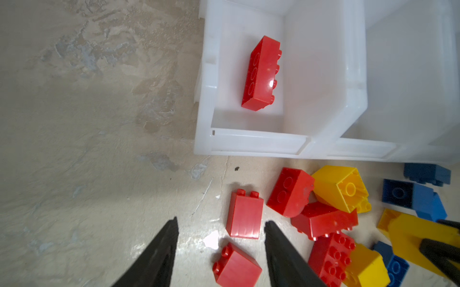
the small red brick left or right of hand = right
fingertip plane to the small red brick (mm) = 52
